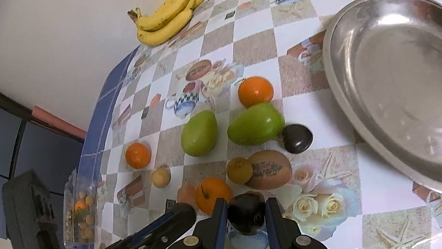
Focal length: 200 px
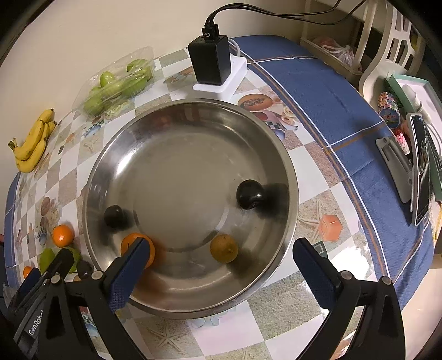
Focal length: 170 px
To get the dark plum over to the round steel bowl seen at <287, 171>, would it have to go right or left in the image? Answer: right
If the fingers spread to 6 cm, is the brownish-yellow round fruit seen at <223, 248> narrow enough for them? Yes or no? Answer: yes
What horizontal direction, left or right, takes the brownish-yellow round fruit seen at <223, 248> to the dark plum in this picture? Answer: left
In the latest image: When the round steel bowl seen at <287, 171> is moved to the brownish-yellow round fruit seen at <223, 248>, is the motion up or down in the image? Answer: down
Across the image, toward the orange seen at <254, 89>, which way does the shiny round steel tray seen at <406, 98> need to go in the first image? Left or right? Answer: left
